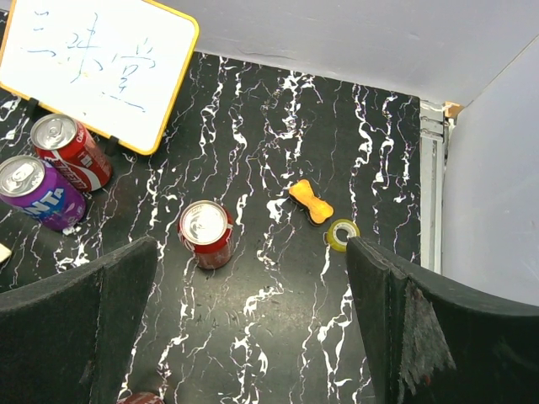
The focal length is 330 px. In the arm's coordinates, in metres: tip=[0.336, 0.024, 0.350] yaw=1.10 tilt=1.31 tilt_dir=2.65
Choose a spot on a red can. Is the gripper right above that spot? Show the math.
Red can: at (205, 233)
Spot straight below the gripper: (244, 319)
Offset right in the image ≈ -0.046 m
Offset up in the image ≈ 0.081 m
Image right, in the arm's axes = (cos(yaw), sin(yaw)) = (cos(1.10), sin(1.10)) = (0.454, 0.891)
Image up, in the arm's axes = (-sin(yaw), cos(yaw)) = (-0.891, 0.454)
Move = offset right * image right + offset up * image up = -0.046 * (0.454, 0.891) + 0.081 * (-0.891, 0.454) = (-0.093, -0.004) m
Target = tip + move = (0.336, 0.024) + (-0.093, -0.004) = (0.243, 0.020) m
Distance to move = sqrt((-0.093)^2 + (-0.004)^2) = 0.093 m
Lined up (within 0.02 m)? 0.093 >= 0.02, so no
